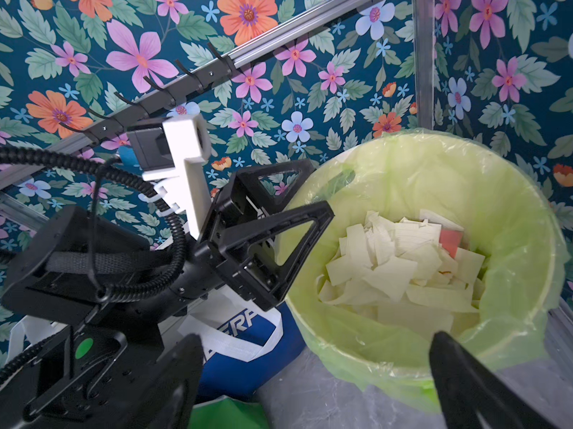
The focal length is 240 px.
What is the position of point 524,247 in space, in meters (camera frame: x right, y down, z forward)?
(0.228, 0.030, 0.209)

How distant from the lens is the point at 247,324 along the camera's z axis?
0.410 meters

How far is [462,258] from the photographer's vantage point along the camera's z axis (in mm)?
303

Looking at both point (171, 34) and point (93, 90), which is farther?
point (93, 90)

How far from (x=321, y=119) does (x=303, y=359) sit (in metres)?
0.540

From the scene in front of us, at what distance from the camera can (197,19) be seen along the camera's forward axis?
48.5 cm

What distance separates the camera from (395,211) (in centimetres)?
35.9

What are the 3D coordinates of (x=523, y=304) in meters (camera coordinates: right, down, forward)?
(0.187, 0.067, 0.173)

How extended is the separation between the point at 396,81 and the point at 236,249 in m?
0.608

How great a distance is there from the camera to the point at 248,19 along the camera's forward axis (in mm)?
484

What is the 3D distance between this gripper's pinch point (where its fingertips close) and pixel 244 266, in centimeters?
9.0

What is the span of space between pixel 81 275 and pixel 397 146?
32.6cm

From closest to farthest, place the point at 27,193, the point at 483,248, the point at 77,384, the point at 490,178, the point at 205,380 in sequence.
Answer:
the point at 77,384 → the point at 490,178 → the point at 483,248 → the point at 205,380 → the point at 27,193

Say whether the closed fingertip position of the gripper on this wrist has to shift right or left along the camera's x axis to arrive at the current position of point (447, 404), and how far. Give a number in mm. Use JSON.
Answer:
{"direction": "right", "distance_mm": 46}

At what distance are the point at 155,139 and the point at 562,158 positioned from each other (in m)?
0.502

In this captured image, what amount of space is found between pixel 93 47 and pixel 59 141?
26.1 cm

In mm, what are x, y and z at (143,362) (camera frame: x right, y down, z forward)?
(-119, 117, 220)

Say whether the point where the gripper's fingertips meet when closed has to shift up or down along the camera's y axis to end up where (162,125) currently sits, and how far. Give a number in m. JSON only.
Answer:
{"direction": "up", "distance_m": 0.102}

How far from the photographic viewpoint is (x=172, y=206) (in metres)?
0.186

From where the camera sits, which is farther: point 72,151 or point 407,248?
point 72,151

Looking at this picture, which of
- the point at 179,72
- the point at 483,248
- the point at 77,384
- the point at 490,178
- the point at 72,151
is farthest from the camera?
the point at 72,151

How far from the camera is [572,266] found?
12.83 inches

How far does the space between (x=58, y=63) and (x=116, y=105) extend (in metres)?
0.109

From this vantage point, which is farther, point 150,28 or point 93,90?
point 93,90

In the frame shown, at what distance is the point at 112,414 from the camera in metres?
0.069

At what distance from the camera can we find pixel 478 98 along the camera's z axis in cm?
44.1

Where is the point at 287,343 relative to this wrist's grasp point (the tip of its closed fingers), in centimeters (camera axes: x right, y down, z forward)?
(-0.6, 17.4, 35.6)
